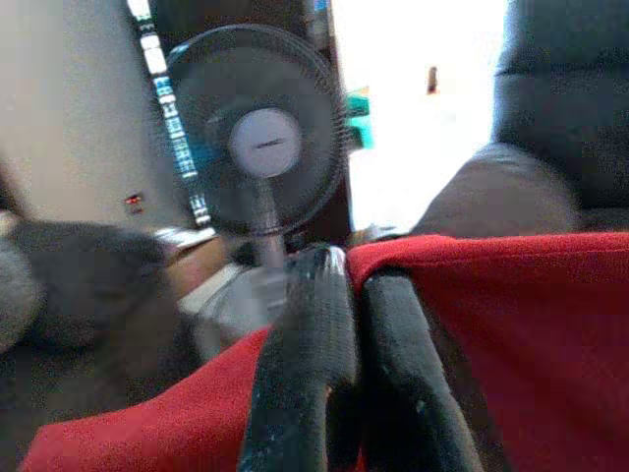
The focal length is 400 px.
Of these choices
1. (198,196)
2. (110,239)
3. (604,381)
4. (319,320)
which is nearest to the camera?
(319,320)

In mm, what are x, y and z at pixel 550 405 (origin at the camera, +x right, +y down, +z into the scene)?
(53, 39, 91)

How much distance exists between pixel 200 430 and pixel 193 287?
991 mm

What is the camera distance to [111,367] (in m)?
0.79

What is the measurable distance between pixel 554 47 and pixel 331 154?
638mm

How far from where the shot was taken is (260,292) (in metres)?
0.86

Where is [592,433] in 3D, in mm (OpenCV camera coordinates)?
(62, 45, 90)

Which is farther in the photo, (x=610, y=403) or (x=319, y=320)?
(x=610, y=403)

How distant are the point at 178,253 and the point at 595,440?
1003 millimetres

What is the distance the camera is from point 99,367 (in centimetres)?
77.1

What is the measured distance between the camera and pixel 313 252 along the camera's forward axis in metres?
0.09

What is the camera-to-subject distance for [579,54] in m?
0.91

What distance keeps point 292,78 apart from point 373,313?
2.185 feet

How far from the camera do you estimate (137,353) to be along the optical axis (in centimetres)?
83.5

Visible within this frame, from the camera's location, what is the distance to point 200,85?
24.54 inches

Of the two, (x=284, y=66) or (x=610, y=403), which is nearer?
(x=610, y=403)

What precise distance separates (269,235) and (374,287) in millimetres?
661

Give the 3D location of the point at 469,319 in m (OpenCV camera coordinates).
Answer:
(0.032, 0.018, 0.085)

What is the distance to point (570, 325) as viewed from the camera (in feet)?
0.28

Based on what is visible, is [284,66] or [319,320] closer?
[319,320]

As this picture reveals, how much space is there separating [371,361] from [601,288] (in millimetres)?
53

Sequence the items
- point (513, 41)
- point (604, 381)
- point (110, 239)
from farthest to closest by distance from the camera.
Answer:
point (513, 41) > point (110, 239) > point (604, 381)

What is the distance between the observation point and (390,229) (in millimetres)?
1336
